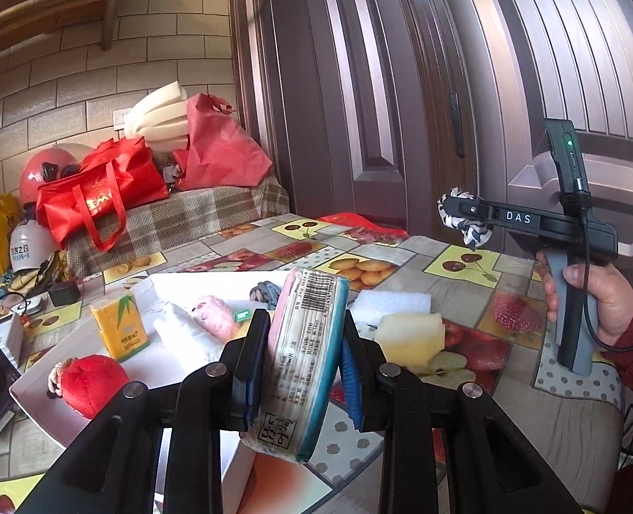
Operator: Find the depth of the brown door at pixel (372,93). Reply in plain English.
Robot: I'd say 77.5 cm.
Operator: Which lies at the greater depth: point (165,58) or point (447,39)? Reply in plain English.
Robot: My answer is point (165,58).
Operator: Find the yellow tissue pack and give the pixel.
Robot: (122,325)
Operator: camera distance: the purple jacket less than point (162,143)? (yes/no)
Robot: I can't see the purple jacket here.
